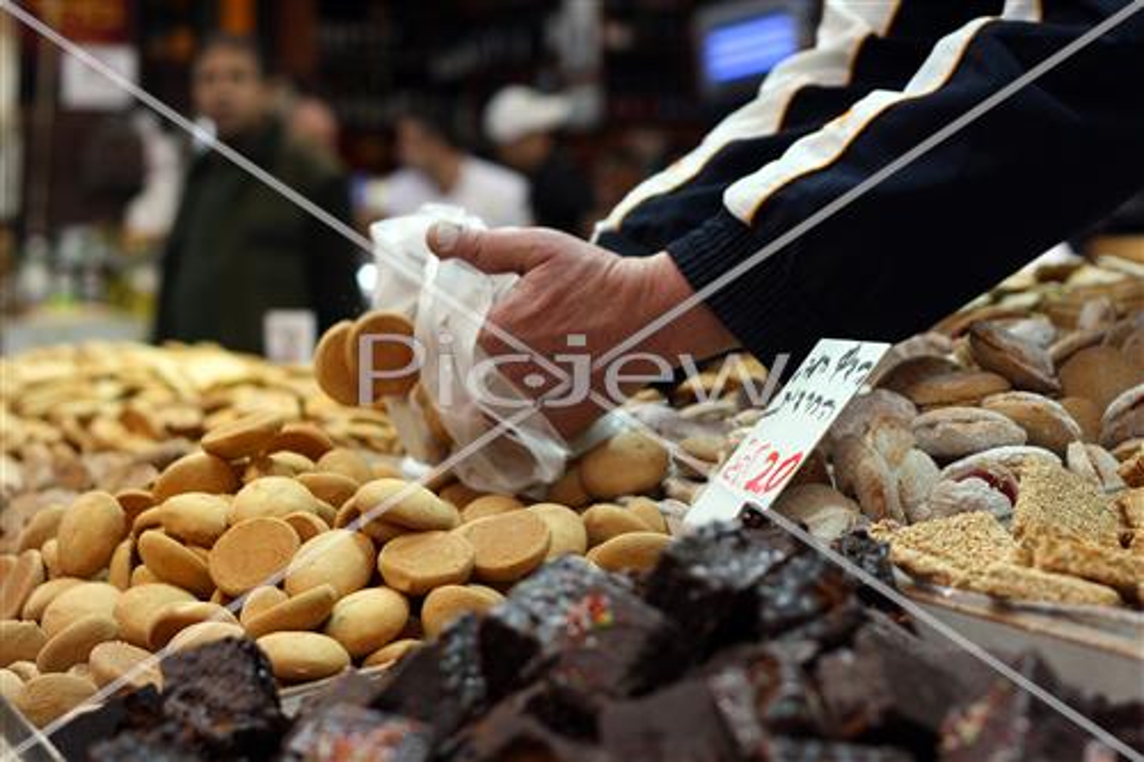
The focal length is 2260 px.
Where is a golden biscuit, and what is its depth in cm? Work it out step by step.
Location: (406, 504)
Endpoints: (358, 493), (458, 518)
Size in the image = sqrt((458 - 358)**2 + (518 - 493)**2) = 103 px
Real size ~ 6.8 cm
Depth = focal length * real size / size in the image = 2260 * 6.8 / 103 = 149.2 cm
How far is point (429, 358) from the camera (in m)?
1.661
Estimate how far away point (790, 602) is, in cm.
117.2
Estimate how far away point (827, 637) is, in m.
1.159
